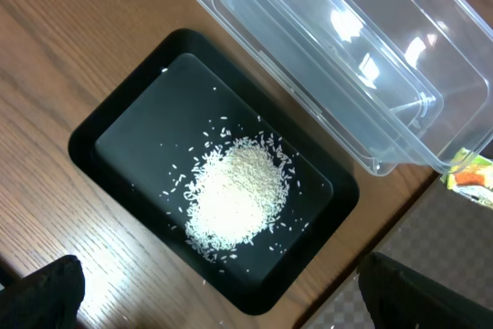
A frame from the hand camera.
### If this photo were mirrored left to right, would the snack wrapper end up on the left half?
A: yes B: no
A

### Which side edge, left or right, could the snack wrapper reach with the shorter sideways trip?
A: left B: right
B

